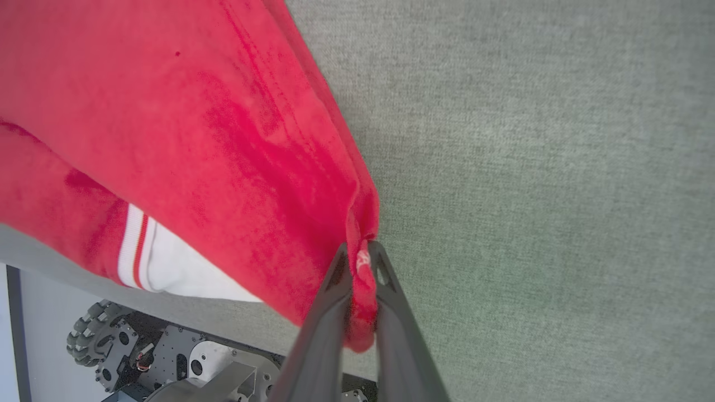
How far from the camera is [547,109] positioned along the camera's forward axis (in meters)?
0.105

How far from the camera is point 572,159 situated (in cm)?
10.6

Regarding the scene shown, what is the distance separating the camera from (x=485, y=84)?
10.9 cm

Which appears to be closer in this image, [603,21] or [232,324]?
[603,21]

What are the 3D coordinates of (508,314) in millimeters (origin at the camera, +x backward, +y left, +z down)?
(-123, -67, 51)

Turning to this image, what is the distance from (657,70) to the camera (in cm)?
9.5

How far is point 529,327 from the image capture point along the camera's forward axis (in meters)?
0.121

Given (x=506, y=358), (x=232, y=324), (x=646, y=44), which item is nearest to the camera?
(x=646, y=44)

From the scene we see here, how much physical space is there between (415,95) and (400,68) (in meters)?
0.013

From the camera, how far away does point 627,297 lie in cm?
10.9

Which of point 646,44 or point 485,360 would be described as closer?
point 646,44

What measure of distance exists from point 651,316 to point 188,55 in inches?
9.00

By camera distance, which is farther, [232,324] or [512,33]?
[232,324]

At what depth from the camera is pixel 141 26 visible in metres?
0.128

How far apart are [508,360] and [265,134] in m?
0.150

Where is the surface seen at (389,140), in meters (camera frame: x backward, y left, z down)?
(-0.121, -0.014, -0.026)

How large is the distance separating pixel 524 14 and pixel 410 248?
0.104 m

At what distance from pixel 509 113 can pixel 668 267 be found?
0.088m

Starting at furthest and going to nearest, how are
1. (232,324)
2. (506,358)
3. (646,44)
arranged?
(232,324)
(506,358)
(646,44)

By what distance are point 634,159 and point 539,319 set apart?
7.4 centimetres

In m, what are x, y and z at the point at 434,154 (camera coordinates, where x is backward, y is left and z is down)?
(-0.117, -0.033, -0.019)

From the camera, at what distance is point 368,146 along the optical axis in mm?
123

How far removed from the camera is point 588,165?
10.5 cm
